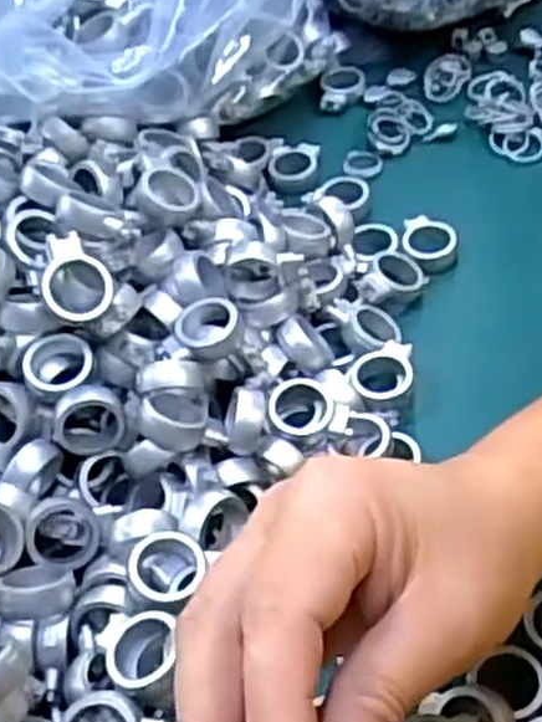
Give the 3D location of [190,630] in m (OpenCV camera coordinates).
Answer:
(-0.019, 0.065, 0.226)

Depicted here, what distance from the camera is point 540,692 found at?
29.5 centimetres

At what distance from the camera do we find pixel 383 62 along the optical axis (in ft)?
1.808

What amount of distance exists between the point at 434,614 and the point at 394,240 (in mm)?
247

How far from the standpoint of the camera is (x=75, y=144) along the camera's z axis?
0.435 m

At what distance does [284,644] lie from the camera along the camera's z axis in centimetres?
20.9

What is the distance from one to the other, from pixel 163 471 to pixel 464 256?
18.0 centimetres

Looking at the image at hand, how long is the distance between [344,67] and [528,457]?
1.086 ft

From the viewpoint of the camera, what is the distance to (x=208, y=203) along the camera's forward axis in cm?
40.9

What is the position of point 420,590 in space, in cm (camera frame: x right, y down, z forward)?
(3.8, 5.8, 23.1)

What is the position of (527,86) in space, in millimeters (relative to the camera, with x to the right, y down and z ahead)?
(138, -147, 508)

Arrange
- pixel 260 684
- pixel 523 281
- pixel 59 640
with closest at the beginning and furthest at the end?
pixel 260 684 < pixel 59 640 < pixel 523 281

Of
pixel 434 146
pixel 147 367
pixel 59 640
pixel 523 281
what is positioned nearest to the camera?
pixel 59 640

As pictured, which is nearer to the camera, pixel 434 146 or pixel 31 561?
pixel 31 561

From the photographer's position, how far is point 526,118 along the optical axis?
1.609 feet

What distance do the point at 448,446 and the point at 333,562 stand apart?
16.6 centimetres

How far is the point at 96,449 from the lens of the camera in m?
0.359

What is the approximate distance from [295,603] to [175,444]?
0.141m

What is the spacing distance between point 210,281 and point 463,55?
0.236 m

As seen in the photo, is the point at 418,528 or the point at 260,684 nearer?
the point at 260,684

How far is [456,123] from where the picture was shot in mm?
504

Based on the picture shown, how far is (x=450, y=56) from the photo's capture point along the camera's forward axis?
1.744ft

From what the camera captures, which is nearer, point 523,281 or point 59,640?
point 59,640
